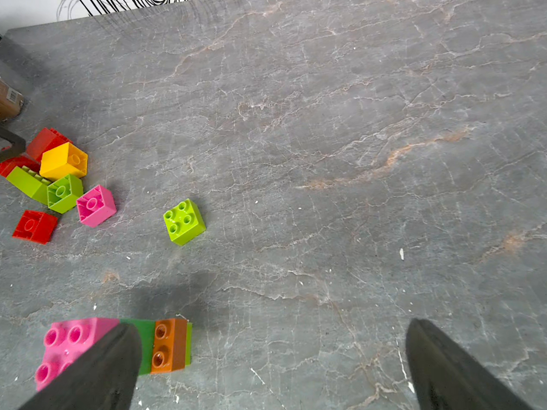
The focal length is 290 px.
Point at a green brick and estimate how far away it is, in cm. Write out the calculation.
Pixel: (183, 218)
Edge pixels: (168, 232), (199, 212)
Apparent span = sqrt((199 - 168)**2 + (232 - 212)**2) = 37 px
True span ~ 3.6 cm
Distance from the camera = focal length * true span / apparent span = 290 * 3.6 / 37 = 28.2 cm
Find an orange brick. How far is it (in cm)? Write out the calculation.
Pixel: (171, 328)
Edge pixels: (153, 345), (185, 346)
Apparent span = sqrt((185 - 153)**2 + (346 - 345)**2) = 32 px
True span ~ 2.3 cm
Distance from the camera = focal length * true span / apparent span = 290 * 2.3 / 32 = 20.8 cm
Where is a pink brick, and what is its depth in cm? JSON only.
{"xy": [94, 204], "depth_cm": 32.4}
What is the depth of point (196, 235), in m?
0.300
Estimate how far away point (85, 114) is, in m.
0.432
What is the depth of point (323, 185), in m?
0.292
